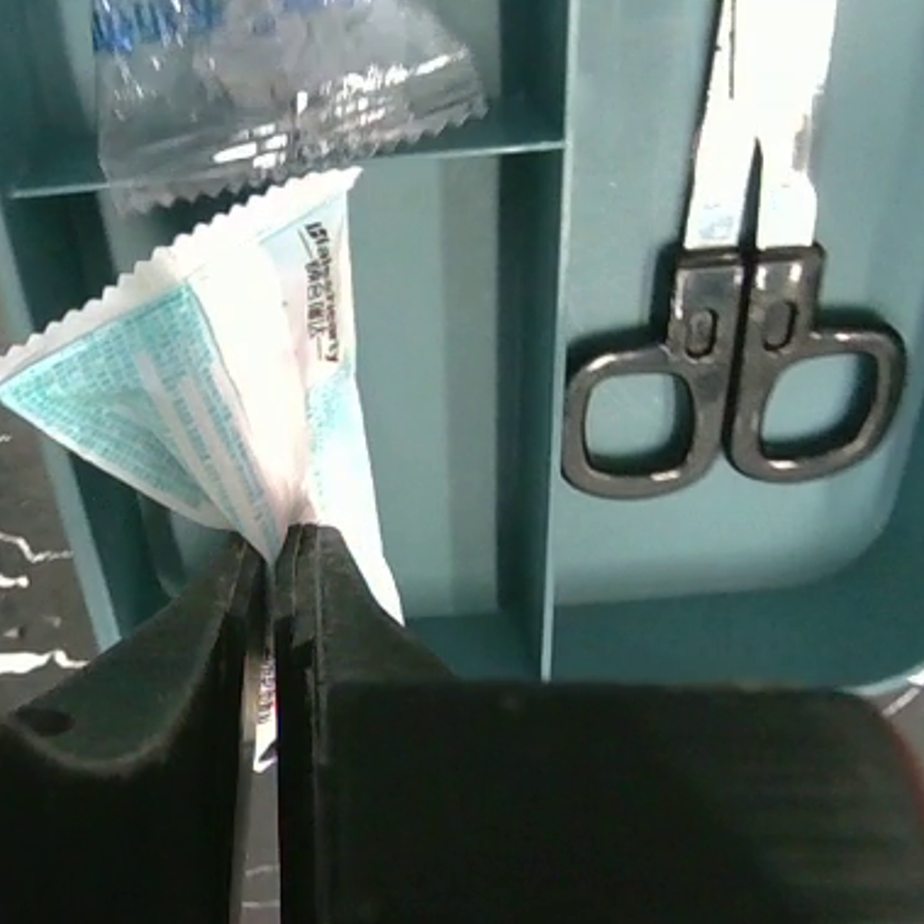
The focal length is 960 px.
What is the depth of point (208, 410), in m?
0.124
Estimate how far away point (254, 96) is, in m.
0.127
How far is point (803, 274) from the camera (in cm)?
15.6
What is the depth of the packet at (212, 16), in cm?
13.1
